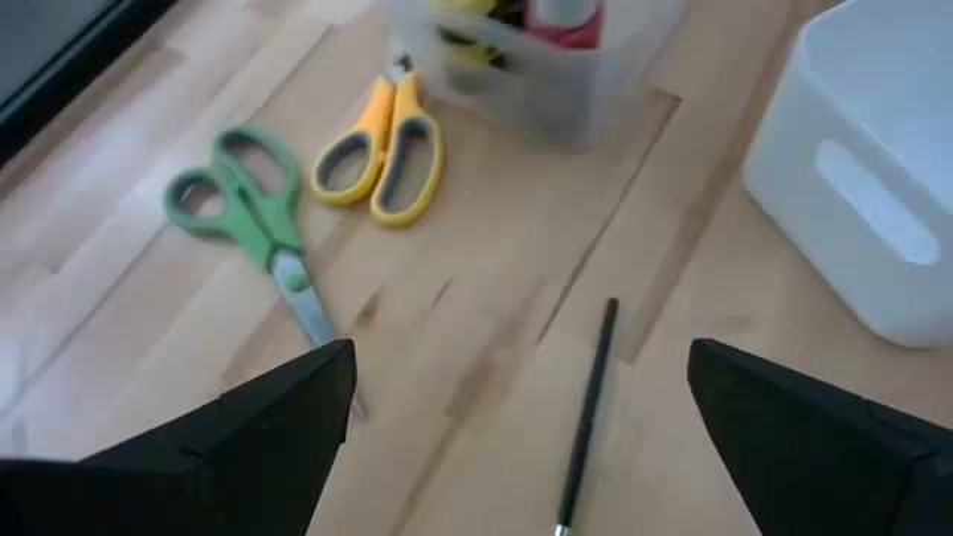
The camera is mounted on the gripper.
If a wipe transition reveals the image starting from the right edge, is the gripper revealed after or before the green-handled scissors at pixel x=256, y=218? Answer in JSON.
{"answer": "before"}

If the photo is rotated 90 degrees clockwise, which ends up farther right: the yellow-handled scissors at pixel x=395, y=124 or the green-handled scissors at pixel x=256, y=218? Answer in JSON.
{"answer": "the yellow-handled scissors"}

